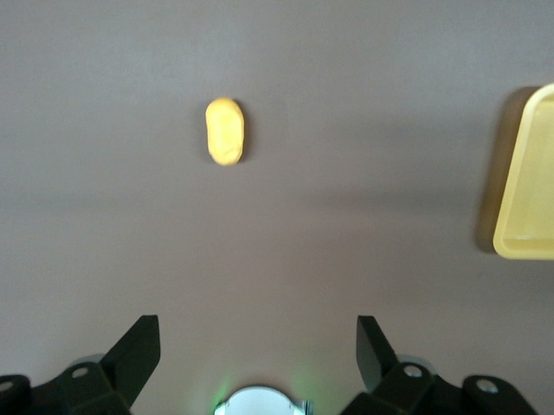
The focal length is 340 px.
What's the distance from my viewpoint to the spot at pixel (287,167) in centimeters?
Answer:
51.4
How far apart, point to point, are the spot at pixel (2,144) and the spot at pixel (38,111) in centimeters?
Answer:
8.7
Where along the depth axis is the spot at pixel (305,325), counting from the camera in centimeters?
Answer:
60.3
Farther one, the spot at pixel (38,111) or the spot at pixel (504,332)?
Answer:
spot at pixel (504,332)
Check whether the distance from the camera to the spot at pixel (2,144) exceeds 40cm.
Answer:
Yes
If I'm looking through this camera, how far away is the spot at pixel (493,28) in centimeters?
Answer:
44.1
What distance is the spot at pixel (54,70) from the camera at in centimeters?
Answer:
48.3
How far apart, point to point, are the spot at pixel (287,167) and the spot at pixel (305,325) in centimeters?
Answer:
29.0
